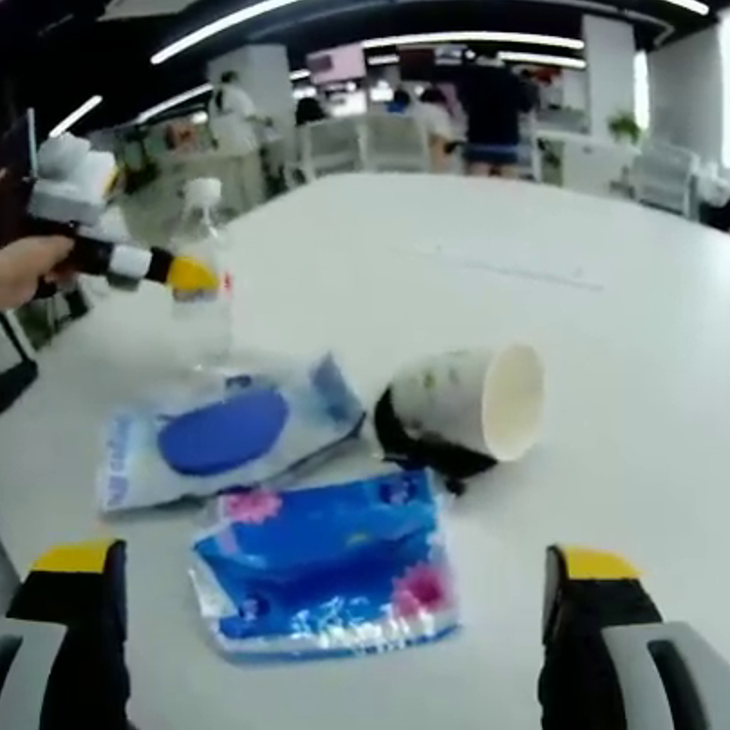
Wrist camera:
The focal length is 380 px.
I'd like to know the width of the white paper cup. 53 mm.
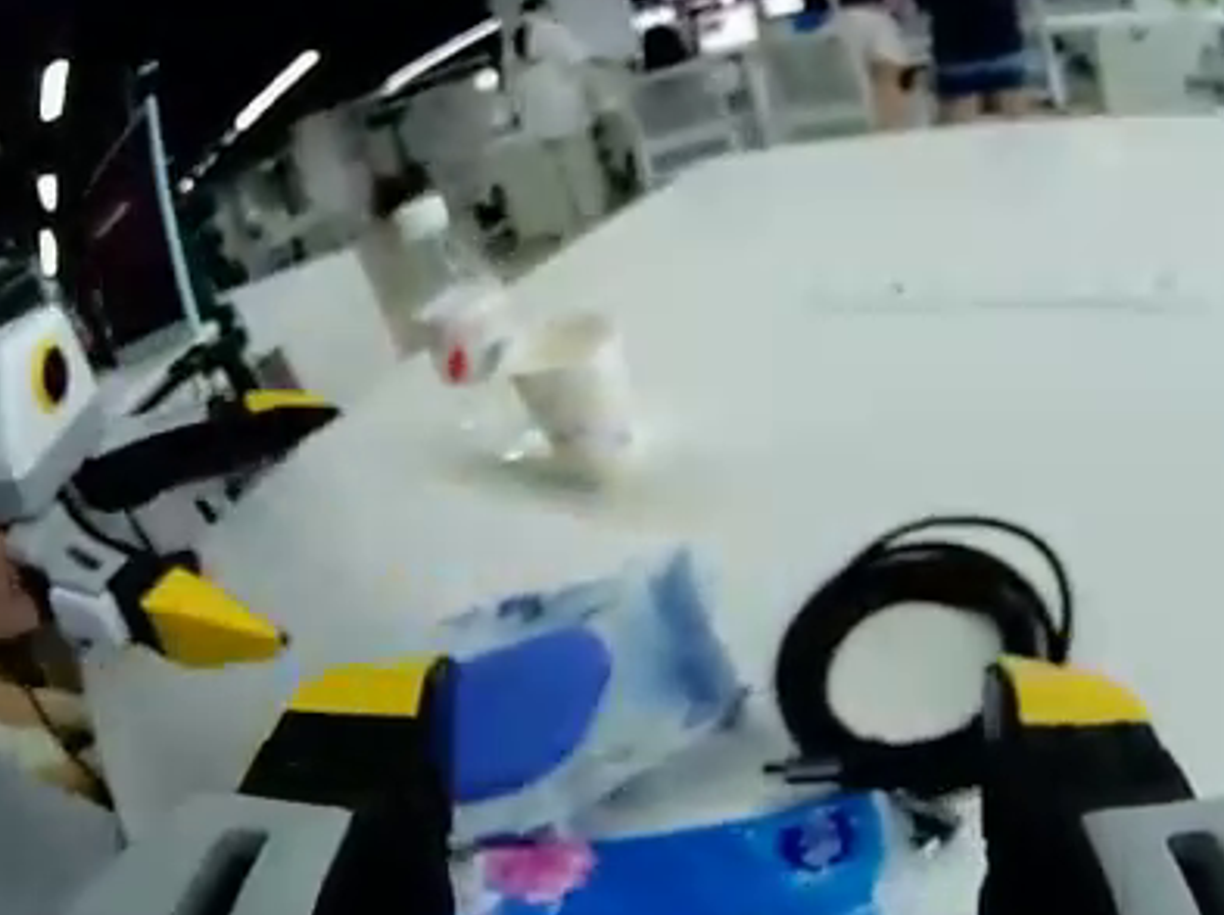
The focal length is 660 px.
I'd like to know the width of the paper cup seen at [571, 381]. 56 mm.
